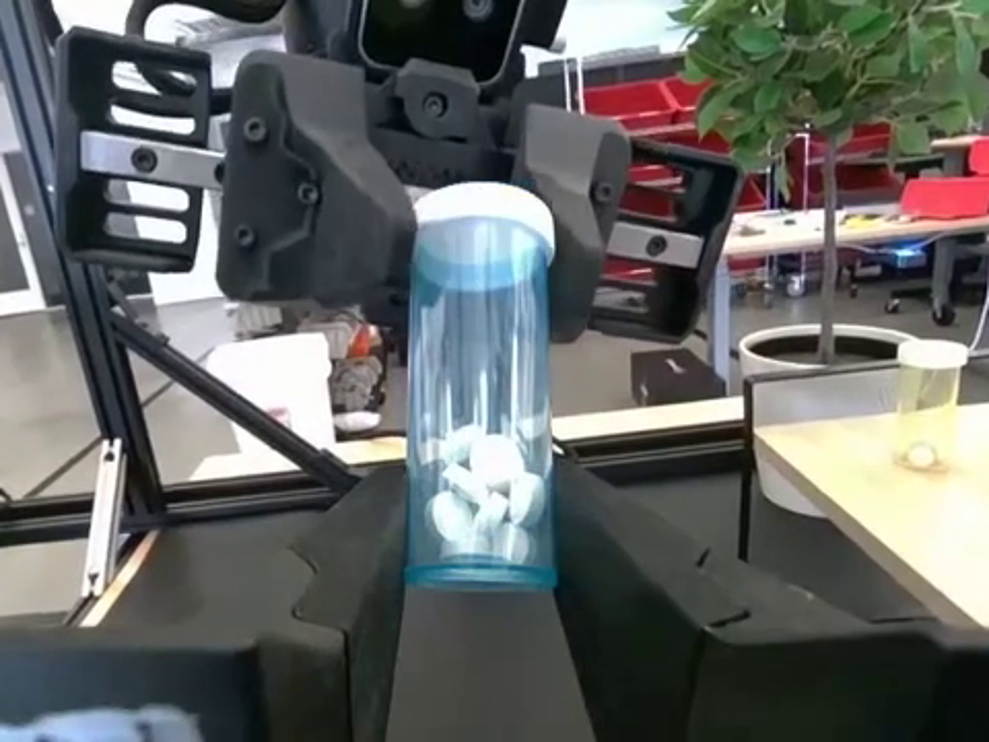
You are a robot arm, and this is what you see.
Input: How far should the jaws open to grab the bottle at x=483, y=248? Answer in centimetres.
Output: 2.2 cm.
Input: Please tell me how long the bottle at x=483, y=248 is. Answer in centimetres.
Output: 6.5 cm.
